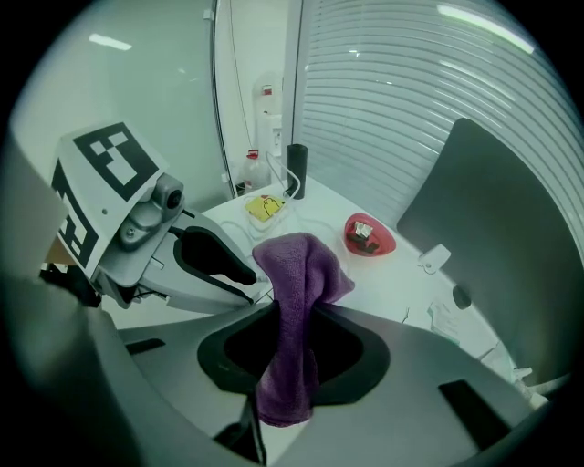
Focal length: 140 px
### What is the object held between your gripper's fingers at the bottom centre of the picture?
A purple cloth

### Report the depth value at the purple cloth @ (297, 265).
4.0 inches

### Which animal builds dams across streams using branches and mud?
A beaver

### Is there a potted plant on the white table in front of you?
No, there isn't

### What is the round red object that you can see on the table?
It is a red bowl with something small inside it.

